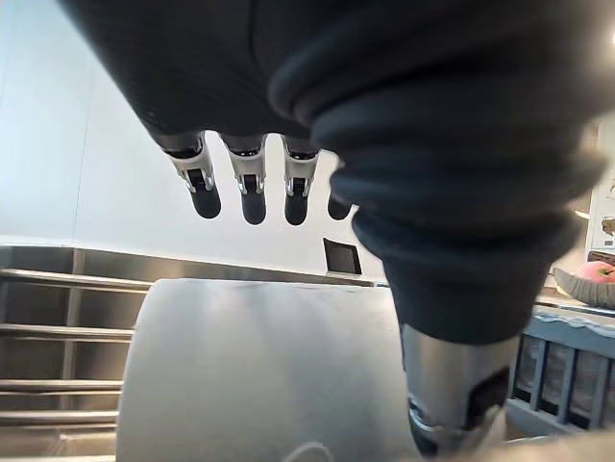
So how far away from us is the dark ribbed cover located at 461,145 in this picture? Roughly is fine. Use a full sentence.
The dark ribbed cover located at 461,145 sits 4 cm from the camera.
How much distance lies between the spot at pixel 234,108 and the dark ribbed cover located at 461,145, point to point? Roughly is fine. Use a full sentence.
The dark ribbed cover located at 461,145 lies at a distance from the spot at pixel 234,108 of about 5 cm.
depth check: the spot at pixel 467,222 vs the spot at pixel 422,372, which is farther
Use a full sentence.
Measured from the camera, the farther of the spot at pixel 467,222 and the spot at pixel 422,372 is the spot at pixel 422,372.
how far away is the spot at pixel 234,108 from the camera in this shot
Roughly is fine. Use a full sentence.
Along the camera's viewing axis, the spot at pixel 234,108 is 7 cm out.
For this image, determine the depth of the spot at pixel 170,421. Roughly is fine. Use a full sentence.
The distance from the camera to the spot at pixel 170,421 is 7 cm.
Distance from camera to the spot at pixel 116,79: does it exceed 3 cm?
Yep.
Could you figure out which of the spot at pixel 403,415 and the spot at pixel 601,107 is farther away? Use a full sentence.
Between the spot at pixel 403,415 and the spot at pixel 601,107, the object deeper in the scene is the spot at pixel 403,415.
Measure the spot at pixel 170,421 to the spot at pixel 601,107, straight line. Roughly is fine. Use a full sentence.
The distance of the spot at pixel 170,421 from the spot at pixel 601,107 is about 10 cm.
